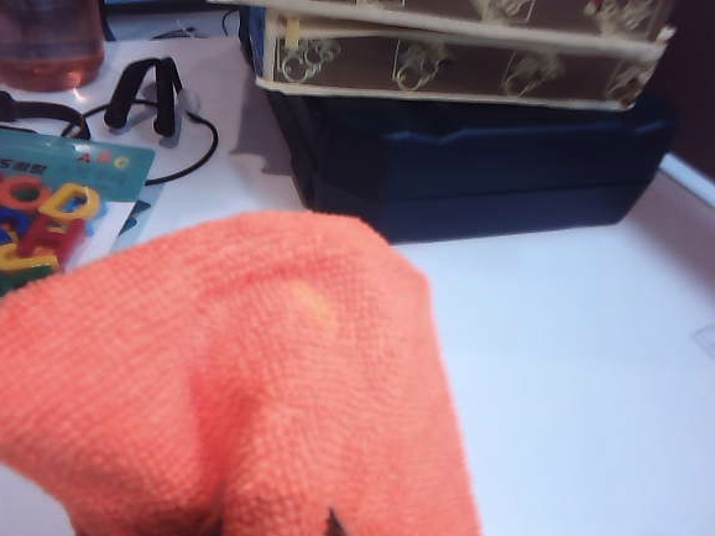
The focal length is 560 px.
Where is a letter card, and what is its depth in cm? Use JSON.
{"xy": [10, 223], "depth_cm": 31.7}
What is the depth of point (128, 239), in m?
0.371
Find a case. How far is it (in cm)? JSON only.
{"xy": [469, 172], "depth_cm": 37.1}
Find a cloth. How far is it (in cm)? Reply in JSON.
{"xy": [231, 407], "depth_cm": 9.2}
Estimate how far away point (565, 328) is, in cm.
37.1
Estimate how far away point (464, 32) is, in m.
0.337
